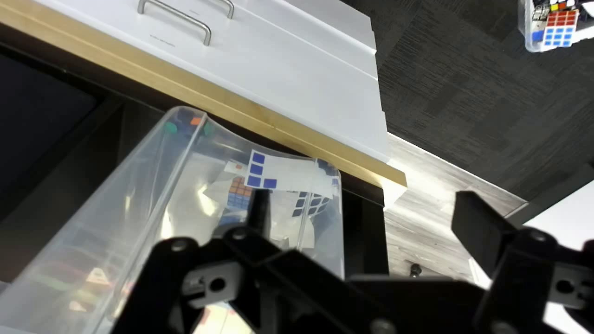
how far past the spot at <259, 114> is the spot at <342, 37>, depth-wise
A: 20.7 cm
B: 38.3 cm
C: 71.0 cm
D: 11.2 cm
B: 38.3 cm
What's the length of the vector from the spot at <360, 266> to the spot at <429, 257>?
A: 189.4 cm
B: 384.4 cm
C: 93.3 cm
A: 189.4 cm
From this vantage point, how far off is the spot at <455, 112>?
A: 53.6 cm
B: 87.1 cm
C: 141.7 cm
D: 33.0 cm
C: 141.7 cm
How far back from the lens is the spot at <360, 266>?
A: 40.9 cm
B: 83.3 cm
A: 40.9 cm
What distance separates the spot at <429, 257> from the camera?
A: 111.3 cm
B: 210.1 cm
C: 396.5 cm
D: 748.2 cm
B: 210.1 cm
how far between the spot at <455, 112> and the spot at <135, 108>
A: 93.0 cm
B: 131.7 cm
B: 131.7 cm
